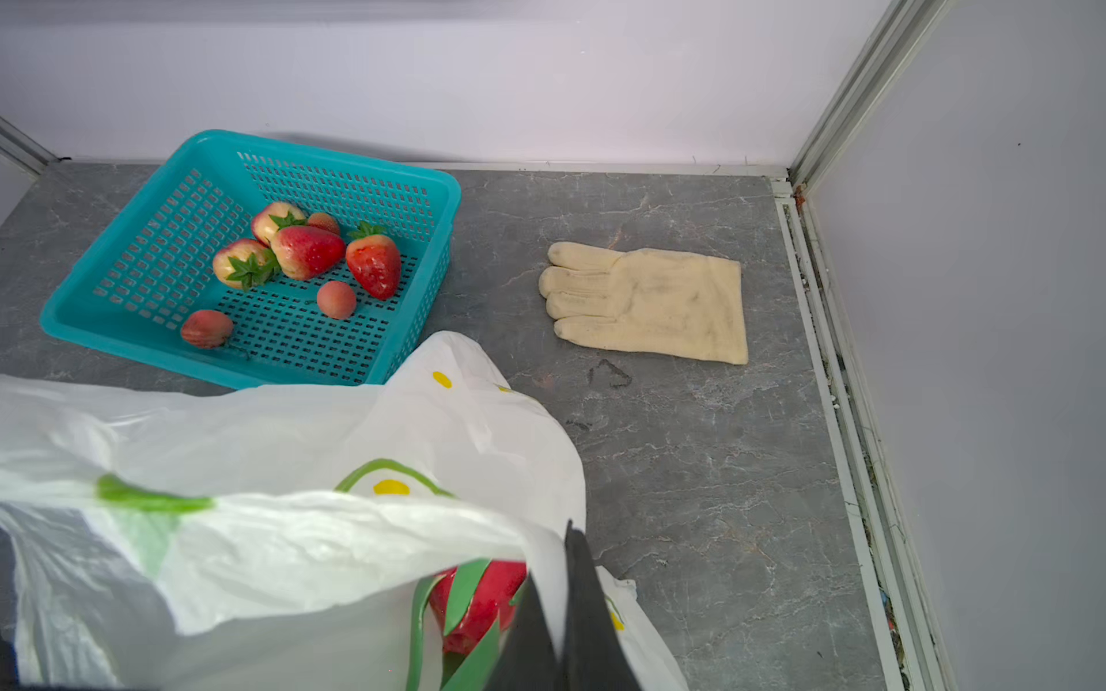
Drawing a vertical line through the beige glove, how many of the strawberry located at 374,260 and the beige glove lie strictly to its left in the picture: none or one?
One
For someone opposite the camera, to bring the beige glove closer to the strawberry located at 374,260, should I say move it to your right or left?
Right
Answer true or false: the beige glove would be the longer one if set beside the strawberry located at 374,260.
True
